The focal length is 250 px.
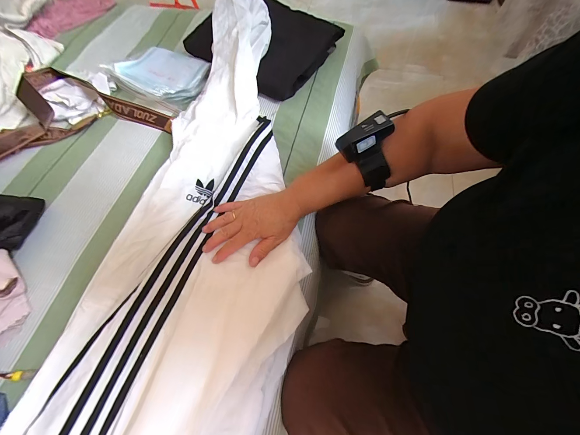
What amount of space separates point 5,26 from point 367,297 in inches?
45.29

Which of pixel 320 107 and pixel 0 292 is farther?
pixel 320 107

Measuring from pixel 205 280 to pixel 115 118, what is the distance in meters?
0.45

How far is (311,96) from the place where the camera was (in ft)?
1.76

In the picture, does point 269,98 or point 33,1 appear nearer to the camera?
point 269,98

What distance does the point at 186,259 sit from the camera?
1.254ft

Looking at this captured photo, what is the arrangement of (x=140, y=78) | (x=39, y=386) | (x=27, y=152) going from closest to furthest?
(x=39, y=386) < (x=27, y=152) < (x=140, y=78)

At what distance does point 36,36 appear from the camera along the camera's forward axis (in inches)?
24.15

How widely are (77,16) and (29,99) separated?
1.238ft

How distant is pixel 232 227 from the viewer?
38.6cm

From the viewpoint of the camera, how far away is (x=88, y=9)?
0.71 meters

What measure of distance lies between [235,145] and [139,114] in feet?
0.76

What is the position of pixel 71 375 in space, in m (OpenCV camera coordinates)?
(-0.260, 0.187, 0.299)

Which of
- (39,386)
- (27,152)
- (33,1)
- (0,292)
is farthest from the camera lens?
(33,1)

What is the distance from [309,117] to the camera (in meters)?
0.52

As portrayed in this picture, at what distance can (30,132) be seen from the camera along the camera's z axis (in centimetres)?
50.3

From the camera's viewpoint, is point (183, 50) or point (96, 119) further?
point (183, 50)

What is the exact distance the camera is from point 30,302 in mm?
367

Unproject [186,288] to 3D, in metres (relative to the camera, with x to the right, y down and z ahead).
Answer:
(-0.149, 0.102, 0.363)

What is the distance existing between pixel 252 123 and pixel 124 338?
1.353 feet

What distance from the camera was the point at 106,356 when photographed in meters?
0.31

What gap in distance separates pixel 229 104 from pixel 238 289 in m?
0.35

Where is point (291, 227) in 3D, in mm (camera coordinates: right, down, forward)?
(2, 15, 376)
